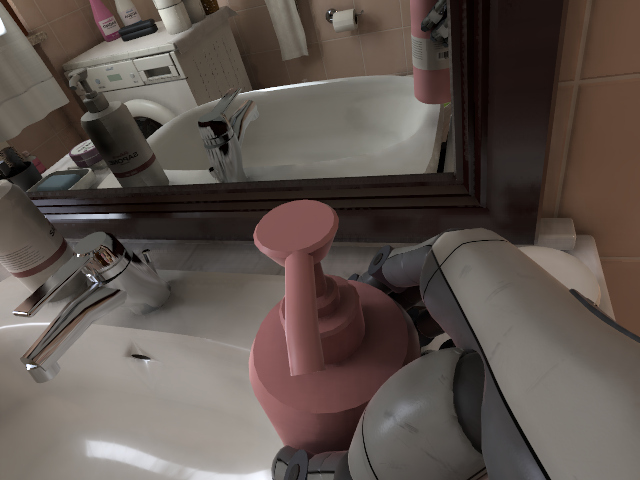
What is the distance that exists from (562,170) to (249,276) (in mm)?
336

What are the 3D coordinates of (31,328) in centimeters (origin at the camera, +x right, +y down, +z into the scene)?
(-35.1, 10.8, 50.5)

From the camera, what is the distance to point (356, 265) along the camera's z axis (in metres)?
0.472

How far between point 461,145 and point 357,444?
1.019 ft

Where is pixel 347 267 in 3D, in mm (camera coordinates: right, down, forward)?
(31, 31, 473)

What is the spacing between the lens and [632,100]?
1.097 ft

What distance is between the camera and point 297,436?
147mm

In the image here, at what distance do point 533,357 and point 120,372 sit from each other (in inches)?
20.42

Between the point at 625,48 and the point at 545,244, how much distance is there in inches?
7.11

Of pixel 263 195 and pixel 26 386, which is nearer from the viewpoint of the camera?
pixel 263 195

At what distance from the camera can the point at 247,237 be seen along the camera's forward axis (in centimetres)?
50.7

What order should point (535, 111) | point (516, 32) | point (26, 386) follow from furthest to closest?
point (26, 386), point (535, 111), point (516, 32)

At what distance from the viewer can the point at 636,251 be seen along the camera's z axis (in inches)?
16.88

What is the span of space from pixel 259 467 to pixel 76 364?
26.9 cm

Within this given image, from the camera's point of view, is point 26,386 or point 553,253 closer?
point 553,253

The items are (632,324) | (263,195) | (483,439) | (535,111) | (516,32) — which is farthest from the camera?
(632,324)

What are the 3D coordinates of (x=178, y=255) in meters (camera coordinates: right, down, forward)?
(-0.194, 0.021, 0.569)

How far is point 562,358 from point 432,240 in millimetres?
76

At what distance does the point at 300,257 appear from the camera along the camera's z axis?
0.112 metres

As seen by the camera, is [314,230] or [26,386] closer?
[314,230]

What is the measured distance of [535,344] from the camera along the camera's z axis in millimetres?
81

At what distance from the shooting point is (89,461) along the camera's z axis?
499mm

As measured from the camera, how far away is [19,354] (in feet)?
1.725
